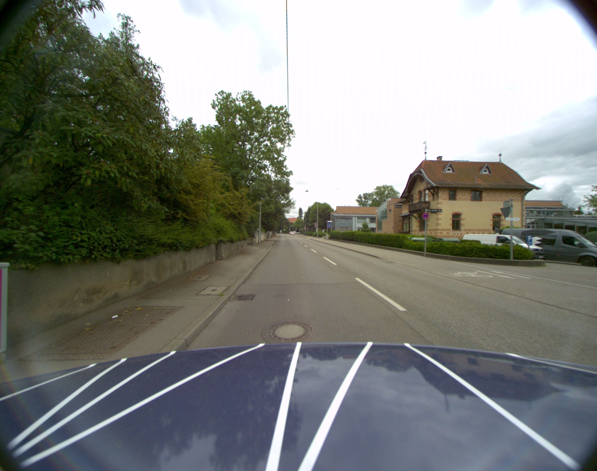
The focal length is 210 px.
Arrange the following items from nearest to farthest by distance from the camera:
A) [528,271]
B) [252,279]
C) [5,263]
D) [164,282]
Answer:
[5,263], [164,282], [252,279], [528,271]

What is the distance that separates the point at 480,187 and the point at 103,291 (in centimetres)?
3364

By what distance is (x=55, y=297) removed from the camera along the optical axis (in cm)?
312

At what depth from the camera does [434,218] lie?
25338 mm

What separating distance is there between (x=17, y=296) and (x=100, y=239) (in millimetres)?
1140

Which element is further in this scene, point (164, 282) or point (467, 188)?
point (467, 188)

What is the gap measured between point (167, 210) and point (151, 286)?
88.5 inches

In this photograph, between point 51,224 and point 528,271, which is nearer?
point 51,224

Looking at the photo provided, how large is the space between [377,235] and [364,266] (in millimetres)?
13457

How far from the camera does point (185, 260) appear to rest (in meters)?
7.17

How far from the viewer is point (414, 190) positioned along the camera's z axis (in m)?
29.2

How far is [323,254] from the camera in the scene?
41.4ft

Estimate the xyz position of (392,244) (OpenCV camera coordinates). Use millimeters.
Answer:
(7617, 566, 17134)

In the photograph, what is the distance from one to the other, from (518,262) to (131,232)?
15492 mm

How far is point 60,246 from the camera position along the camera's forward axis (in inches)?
121

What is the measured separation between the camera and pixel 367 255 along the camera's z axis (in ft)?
41.6

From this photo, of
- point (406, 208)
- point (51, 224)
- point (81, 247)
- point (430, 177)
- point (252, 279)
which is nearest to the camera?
point (51, 224)

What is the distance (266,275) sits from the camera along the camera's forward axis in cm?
830

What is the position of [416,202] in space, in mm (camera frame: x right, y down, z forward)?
(14989, -4604, 26892)

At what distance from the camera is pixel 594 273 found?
27.7ft

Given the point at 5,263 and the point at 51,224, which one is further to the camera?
the point at 51,224

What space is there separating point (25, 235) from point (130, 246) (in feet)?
5.23

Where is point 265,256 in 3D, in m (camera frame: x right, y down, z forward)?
(-2.26, 1.20, 13.88)
